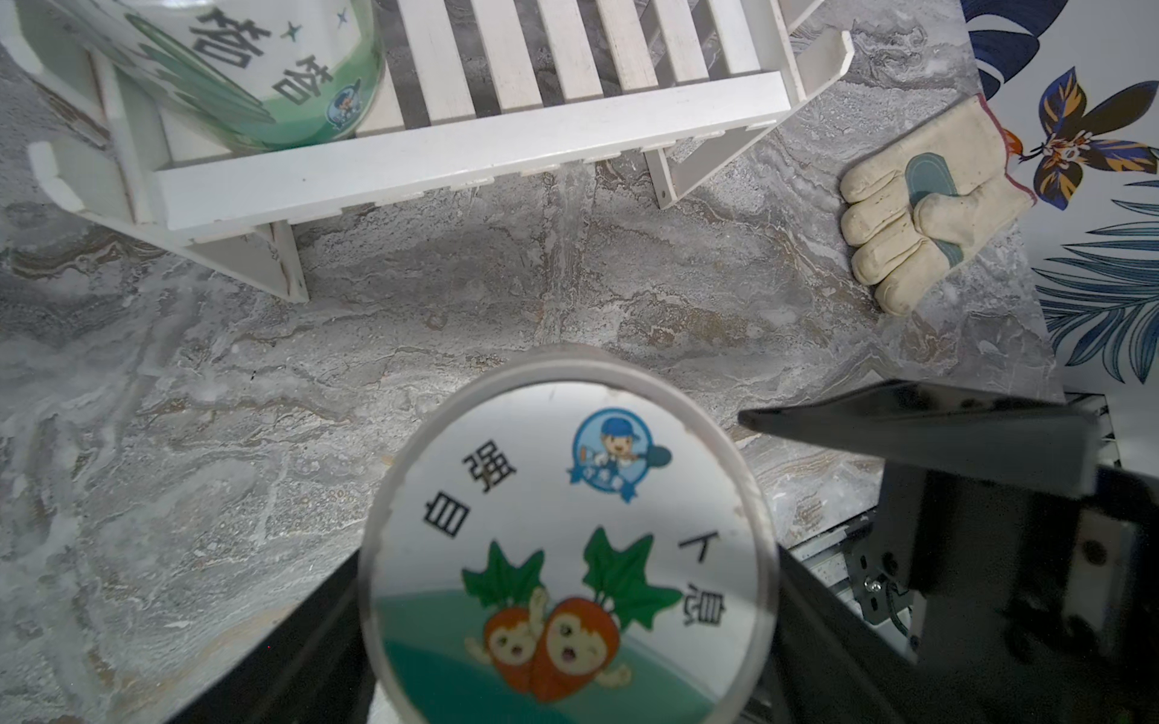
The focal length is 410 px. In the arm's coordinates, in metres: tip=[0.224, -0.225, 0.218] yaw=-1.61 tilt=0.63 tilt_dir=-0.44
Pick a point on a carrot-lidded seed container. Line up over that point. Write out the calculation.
Carrot-lidded seed container: at (569, 559)
Spot straight below the gripper: (571, 569)
Gap right in the image ≈ -0.005 m
Gap up in the image ≈ 0.009 m
Image right, in the arm's axes = (cos(yaw), sin(yaw)) = (cos(-1.61), sin(-1.61)) = (-0.039, -0.999)
Image up, in the arm's axes = (-sin(yaw), cos(yaw)) = (0.999, -0.039)
Move = gap right × image right + gap up × image up = -0.005 × (-0.039, -0.999) + 0.009 × (0.999, -0.039) = (0.009, 0.005) m
Target = tip + move = (0.224, -0.225) + (0.009, 0.005) = (0.233, -0.220) m
Length of the move = √(0.009² + 0.005²) = 0.010 m
Lined up already (within 0.02 m)? 0.010 < 0.02, so yes
